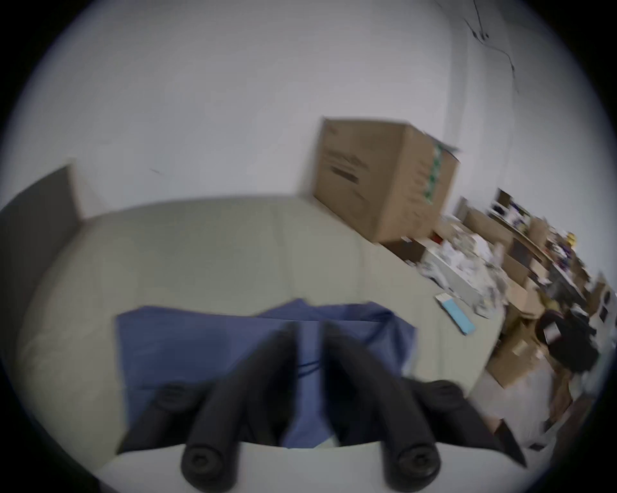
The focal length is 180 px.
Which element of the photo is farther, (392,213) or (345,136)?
(345,136)

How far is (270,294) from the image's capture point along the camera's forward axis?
416 millimetres

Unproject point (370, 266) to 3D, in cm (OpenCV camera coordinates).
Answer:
(20.7, 6.5, 59.0)

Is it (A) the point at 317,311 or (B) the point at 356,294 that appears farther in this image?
(B) the point at 356,294

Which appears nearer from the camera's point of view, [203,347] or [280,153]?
[203,347]

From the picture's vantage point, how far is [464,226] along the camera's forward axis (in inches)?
43.97

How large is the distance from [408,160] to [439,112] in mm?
1531

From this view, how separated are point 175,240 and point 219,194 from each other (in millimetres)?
485

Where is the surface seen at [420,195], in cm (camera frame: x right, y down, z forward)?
(50.0, -22.9, 70.0)

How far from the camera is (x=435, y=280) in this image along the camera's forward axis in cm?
57.9

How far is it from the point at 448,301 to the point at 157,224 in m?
1.119

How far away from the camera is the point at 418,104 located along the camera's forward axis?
1072 millimetres

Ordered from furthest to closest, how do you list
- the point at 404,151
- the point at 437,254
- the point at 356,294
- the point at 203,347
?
the point at 437,254 → the point at 404,151 → the point at 356,294 → the point at 203,347

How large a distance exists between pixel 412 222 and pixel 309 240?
20.36 inches

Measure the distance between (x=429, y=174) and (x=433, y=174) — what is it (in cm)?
3.8

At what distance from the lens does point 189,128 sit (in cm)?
64.8

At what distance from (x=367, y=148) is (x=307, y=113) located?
46.8cm

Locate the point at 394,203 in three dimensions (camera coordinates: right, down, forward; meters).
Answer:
(0.335, -0.174, 0.656)

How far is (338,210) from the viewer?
935 millimetres

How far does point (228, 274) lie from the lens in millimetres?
445

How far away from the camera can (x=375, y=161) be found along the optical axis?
0.659 metres

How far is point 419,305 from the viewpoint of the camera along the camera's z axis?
459 millimetres

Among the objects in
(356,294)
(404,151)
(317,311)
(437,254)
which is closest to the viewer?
(317,311)
